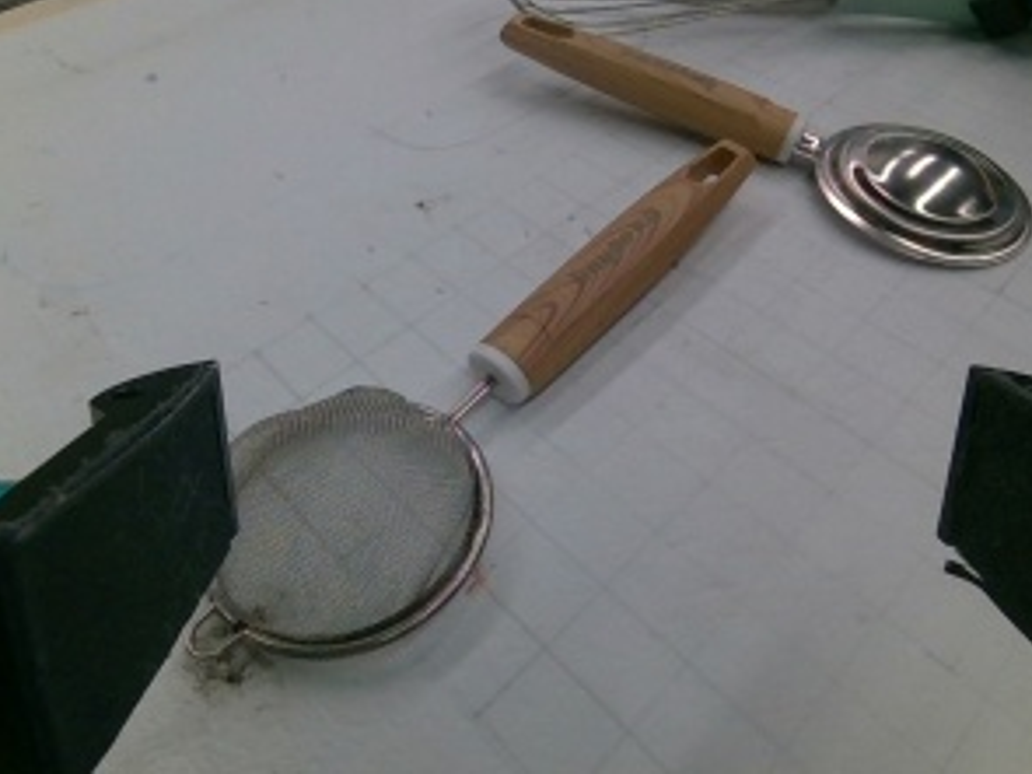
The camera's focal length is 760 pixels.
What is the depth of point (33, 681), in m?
0.06
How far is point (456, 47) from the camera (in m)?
0.34
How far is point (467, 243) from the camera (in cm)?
25.4
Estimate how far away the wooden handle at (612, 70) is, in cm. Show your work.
Real size ≈ 12.1 cm
Edges: (506, 31), (795, 138)
Size in the image = √((795 - 506)² + (138 - 31)²) = 308 px
Depth = focal length × real size / size in the image = 760 × 12.1 / 308 = 29.9 cm
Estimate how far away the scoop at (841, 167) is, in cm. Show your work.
Real size ≈ 17.3 cm
Edges: (568, 76), (1030, 230)
Size in the image = √((1030 - 568)² + (230 - 76)²) = 487 px
Depth = focal length × real size / size in the image = 760 × 17.3 / 487 = 27.0 cm
